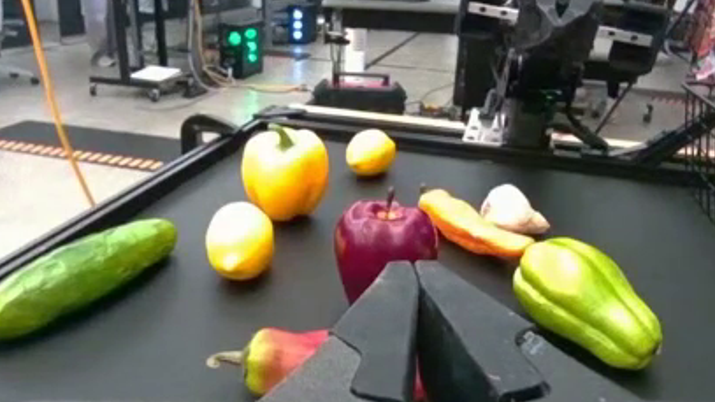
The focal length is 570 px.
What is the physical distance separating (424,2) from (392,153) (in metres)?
0.84

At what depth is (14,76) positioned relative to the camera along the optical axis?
5.17 m

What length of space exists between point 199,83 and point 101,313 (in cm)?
492.0

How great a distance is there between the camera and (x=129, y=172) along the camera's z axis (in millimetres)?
3172

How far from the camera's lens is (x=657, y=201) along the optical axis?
62.7 centimetres

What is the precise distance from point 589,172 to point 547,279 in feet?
1.25

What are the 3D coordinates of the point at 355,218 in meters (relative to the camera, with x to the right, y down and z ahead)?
(-0.001, 0.012, 0.376)

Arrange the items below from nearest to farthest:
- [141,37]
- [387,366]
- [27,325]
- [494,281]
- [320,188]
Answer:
1. [387,366]
2. [27,325]
3. [494,281]
4. [320,188]
5. [141,37]

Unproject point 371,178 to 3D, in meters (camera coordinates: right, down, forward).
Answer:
(0.017, -0.026, 0.664)

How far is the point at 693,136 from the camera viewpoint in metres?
0.70

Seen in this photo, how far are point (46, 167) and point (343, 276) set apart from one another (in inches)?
127.13

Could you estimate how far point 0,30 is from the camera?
508.7 cm

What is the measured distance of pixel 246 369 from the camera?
0.32 meters

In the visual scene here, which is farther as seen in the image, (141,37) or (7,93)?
(141,37)

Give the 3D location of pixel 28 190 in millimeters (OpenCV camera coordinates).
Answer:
(-1621, -52, 2803)

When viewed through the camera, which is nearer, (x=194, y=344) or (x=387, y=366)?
(x=387, y=366)

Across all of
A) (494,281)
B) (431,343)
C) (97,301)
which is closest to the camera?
(431,343)

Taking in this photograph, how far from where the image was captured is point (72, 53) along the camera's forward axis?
5.91 metres

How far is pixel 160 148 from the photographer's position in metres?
3.58

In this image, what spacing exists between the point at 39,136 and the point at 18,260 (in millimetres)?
3659

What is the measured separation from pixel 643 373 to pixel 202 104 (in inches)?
175.74

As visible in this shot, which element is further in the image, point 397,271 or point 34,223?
point 34,223

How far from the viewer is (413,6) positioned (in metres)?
1.34
